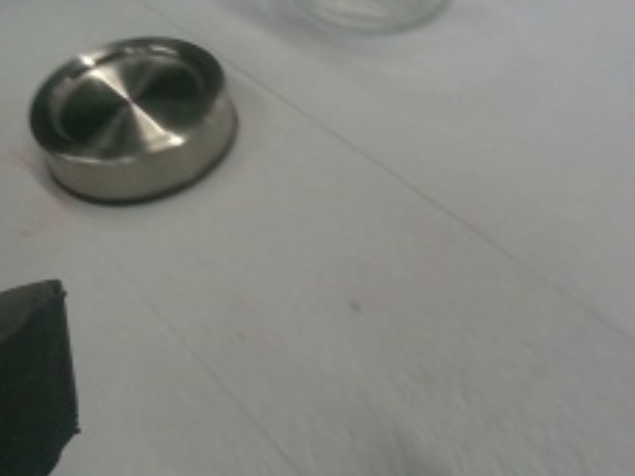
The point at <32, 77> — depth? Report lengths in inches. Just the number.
10.3
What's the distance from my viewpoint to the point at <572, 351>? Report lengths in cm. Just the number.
16.9
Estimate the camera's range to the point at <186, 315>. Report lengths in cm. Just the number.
18.3
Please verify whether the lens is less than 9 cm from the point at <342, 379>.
No.
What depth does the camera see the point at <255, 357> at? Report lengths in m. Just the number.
0.173
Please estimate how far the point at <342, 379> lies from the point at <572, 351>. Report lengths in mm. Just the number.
65
